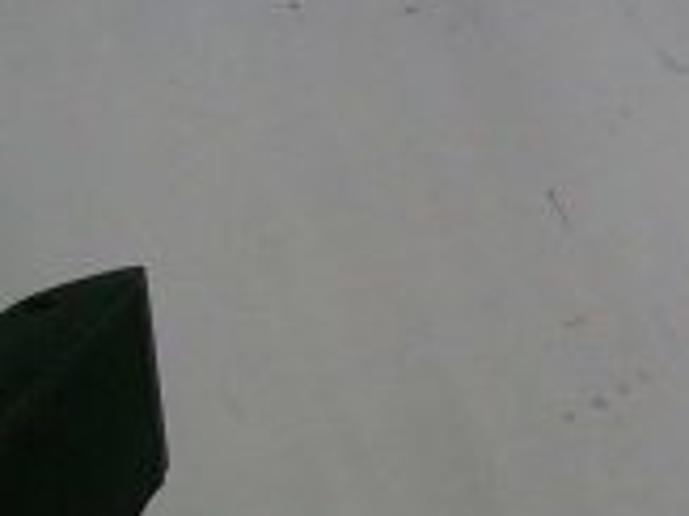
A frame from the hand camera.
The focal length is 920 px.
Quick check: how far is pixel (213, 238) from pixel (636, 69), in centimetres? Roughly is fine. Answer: 16 centimetres
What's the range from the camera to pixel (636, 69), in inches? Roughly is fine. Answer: 13 inches
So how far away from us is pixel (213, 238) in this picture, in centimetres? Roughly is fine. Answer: 31 centimetres
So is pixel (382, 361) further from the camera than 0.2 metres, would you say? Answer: yes
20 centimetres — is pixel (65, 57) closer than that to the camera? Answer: no
